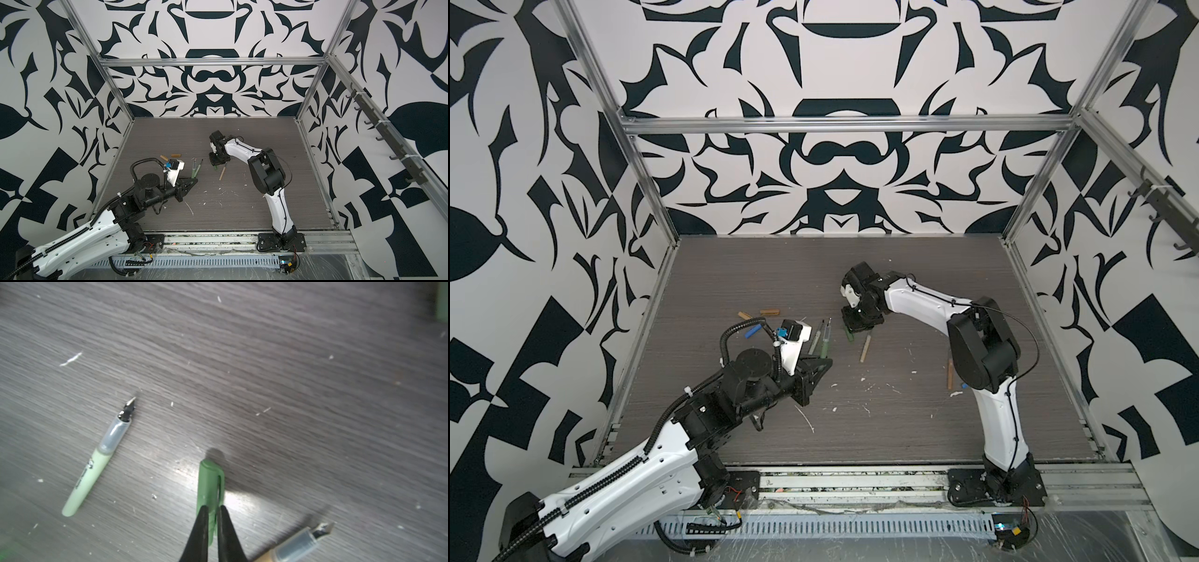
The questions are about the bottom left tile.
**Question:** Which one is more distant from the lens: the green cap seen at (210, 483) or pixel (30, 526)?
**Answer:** Pixel (30, 526).

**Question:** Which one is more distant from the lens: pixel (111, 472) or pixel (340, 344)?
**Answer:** Pixel (111, 472).

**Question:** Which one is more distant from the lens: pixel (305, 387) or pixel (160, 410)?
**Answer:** Pixel (160, 410).

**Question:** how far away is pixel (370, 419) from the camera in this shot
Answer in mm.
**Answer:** 83 mm.

